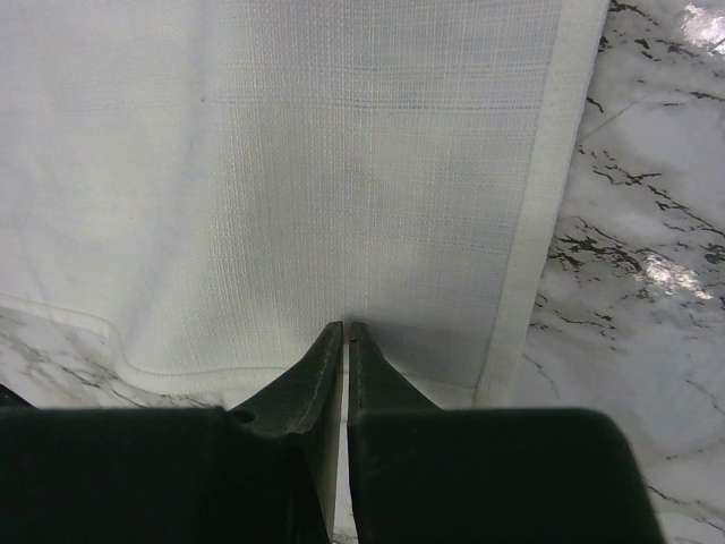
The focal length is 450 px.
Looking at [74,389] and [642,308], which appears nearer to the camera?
[642,308]

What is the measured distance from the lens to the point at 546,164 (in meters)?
0.106

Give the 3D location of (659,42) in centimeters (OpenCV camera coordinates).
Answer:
(5.9, -4.6, 8.8)

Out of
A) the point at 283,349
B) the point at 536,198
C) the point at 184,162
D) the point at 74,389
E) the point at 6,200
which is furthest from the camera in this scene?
the point at 74,389

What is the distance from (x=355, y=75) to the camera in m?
0.115

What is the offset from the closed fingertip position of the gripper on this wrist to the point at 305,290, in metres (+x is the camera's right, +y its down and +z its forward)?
(-0.015, -0.014, 0.005)

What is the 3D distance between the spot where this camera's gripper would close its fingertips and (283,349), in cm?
3.6

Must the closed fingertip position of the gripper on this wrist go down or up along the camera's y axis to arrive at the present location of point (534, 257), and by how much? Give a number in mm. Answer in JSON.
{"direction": "up", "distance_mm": 24}

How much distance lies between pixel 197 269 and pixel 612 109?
14.3 cm

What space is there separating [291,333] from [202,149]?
7.1 cm

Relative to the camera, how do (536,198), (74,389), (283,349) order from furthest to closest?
(74,389)
(283,349)
(536,198)

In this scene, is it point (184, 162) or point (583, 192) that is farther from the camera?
point (184, 162)

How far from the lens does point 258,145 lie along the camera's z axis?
0.136m

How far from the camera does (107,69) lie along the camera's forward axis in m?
0.148

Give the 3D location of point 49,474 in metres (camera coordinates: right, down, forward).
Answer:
(-0.022, 0.014, 0.031)

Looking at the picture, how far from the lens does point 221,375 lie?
0.642 ft

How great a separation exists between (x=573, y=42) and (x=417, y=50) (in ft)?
0.114

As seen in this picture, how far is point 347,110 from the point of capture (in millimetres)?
120

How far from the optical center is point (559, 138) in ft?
0.336

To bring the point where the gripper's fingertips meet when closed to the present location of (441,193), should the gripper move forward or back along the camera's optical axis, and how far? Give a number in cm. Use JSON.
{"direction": "back", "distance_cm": 3.0}

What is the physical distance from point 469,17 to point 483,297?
7.1cm

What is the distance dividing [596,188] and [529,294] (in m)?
0.032

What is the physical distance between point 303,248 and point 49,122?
0.117m

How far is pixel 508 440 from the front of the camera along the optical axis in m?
0.032

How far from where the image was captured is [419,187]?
0.121 metres

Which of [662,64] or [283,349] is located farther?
[283,349]

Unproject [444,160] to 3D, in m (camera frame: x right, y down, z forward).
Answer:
(0.020, -0.029, 0.115)
